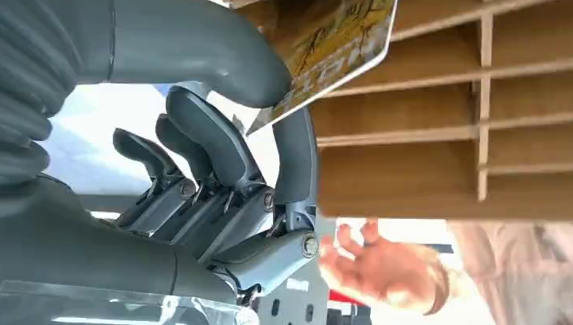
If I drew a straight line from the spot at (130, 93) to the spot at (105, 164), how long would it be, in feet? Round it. approximately 4 ft
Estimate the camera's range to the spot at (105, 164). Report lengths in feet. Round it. approximately 9 ft
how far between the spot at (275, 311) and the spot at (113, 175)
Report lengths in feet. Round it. approximately 8 ft
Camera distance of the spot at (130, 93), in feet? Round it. approximately 6 ft
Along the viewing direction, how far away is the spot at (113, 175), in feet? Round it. approximately 10 ft
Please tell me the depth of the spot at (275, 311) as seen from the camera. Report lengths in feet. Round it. approximately 3 ft
